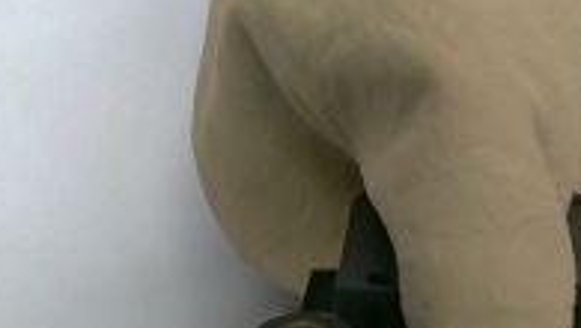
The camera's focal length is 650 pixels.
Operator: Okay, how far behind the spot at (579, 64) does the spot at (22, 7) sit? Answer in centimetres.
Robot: 13.6 cm
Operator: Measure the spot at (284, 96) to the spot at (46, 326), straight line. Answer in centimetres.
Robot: 8.7 cm
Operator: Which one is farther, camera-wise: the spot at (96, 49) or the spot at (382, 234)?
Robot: The spot at (96, 49)
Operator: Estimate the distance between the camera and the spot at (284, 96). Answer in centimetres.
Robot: 12.0 cm
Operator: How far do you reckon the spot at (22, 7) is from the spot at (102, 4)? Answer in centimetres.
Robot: 2.3 cm
